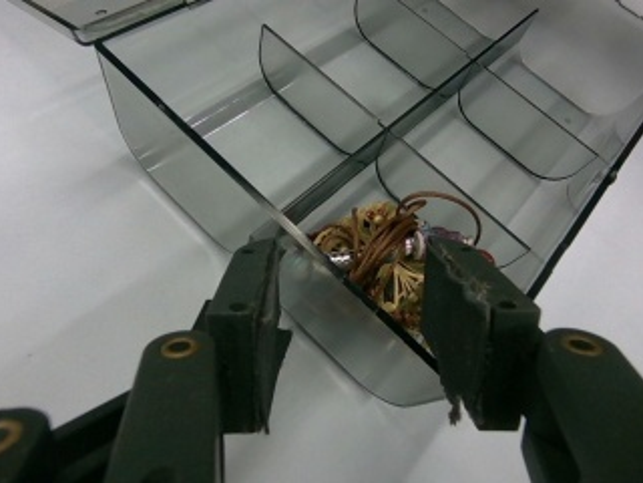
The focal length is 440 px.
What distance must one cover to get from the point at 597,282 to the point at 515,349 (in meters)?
0.14

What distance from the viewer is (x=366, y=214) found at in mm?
135

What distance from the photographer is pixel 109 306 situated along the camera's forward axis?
0.408ft

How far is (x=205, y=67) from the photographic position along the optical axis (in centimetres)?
15.1

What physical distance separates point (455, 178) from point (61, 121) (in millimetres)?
146

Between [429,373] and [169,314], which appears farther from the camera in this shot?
[169,314]

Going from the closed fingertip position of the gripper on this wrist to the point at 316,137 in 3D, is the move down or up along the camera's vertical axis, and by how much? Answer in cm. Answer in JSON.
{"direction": "up", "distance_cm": 4.8}

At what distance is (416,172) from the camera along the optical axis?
5.79 inches

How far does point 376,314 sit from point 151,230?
0.08 meters

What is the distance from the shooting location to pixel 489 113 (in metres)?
0.19

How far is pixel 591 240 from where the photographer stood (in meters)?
0.18

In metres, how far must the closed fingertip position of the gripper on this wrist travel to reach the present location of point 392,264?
0.02

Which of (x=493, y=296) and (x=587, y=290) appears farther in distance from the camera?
(x=587, y=290)

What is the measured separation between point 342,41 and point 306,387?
0.15 meters

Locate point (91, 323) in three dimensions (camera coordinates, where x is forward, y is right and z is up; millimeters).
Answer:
(121, -65, -23)

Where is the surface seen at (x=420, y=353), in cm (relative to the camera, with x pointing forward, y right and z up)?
(8.7, 2.0, -2.2)

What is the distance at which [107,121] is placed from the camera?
152 millimetres

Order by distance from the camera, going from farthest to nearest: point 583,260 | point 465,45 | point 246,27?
point 465,45 > point 583,260 > point 246,27

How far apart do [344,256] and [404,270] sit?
0.02 m

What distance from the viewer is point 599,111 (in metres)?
0.21

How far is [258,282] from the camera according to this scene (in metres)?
0.07

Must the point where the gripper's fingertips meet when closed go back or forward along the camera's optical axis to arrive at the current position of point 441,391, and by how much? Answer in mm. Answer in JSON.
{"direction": "back", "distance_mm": 21}

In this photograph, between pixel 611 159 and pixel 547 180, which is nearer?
pixel 611 159

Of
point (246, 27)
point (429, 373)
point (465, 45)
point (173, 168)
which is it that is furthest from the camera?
point (465, 45)

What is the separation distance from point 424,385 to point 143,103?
0.10 m

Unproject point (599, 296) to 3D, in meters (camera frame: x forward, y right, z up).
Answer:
(0.167, 0.107, -0.021)

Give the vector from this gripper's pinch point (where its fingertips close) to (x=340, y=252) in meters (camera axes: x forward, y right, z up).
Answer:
(0.012, -0.003, 0.004)
